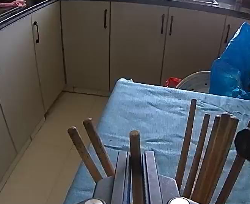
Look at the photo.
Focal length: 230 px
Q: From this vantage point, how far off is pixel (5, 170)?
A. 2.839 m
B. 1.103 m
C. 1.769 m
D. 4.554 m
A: B. 1.103 m
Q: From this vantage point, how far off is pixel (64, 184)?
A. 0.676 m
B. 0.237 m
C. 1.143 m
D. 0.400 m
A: C. 1.143 m
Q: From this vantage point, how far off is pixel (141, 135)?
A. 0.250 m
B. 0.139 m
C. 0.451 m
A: C. 0.451 m
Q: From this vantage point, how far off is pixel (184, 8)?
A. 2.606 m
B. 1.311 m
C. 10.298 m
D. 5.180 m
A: B. 1.311 m
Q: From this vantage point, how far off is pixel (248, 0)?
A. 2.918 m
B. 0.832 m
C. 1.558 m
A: C. 1.558 m
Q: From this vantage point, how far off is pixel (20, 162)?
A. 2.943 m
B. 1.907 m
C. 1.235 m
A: C. 1.235 m
